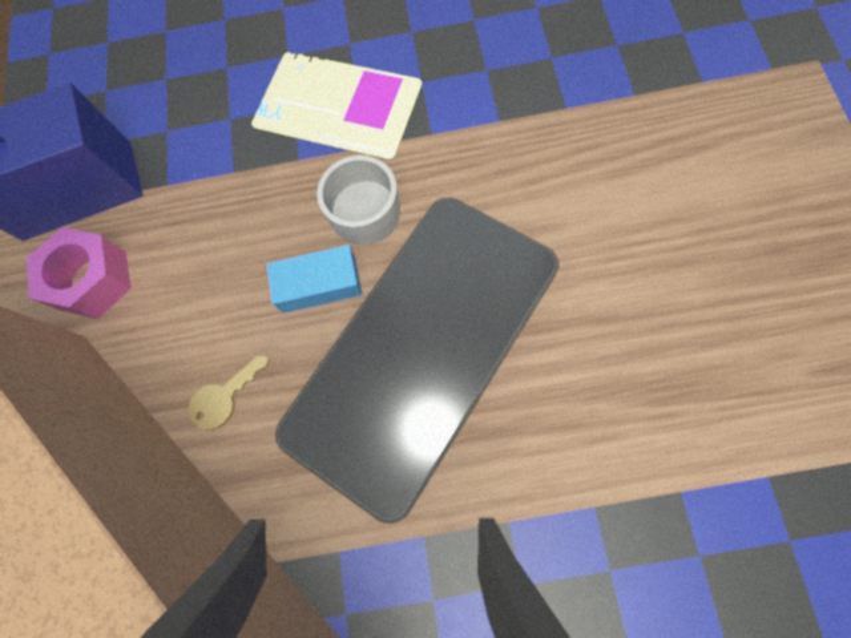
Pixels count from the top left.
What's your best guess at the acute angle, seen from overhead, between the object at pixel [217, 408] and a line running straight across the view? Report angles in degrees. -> About 34 deg.
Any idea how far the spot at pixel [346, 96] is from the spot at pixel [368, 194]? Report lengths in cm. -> About 6.8 cm.
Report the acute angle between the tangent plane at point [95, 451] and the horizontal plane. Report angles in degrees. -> About 90 deg.
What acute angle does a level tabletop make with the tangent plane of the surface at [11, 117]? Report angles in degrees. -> About 0 deg.
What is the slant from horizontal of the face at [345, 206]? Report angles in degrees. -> About 0 deg.
